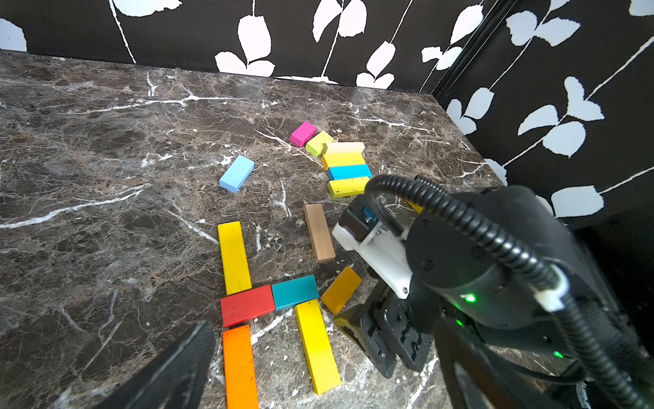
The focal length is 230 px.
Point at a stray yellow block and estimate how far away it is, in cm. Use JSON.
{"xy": [323, 371], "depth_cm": 26.5}
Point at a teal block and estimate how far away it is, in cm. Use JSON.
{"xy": [296, 291], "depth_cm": 30.1}
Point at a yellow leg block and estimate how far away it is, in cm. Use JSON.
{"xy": [346, 283], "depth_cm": 32.9}
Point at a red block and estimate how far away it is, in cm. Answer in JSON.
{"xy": [248, 304], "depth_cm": 27.6}
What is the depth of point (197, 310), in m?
0.270
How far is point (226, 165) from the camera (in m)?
0.389
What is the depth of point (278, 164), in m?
0.424
